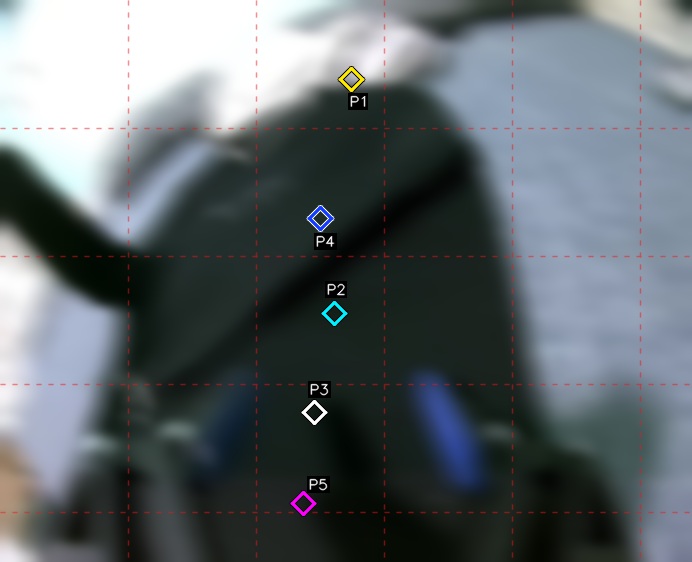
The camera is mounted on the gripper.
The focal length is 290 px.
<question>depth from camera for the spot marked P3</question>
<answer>Maybe 0.15 m.</answer>
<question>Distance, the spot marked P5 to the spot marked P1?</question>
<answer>It comes to 0.51 m.</answer>
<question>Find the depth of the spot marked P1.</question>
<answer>Roughly 0.38 m from the viewpoint.</answer>
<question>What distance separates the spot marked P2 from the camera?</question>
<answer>0.18 m or so.</answer>
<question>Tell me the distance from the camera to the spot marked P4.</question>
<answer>About 0.22 m.</answer>
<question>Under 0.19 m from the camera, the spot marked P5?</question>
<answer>yes</answer>
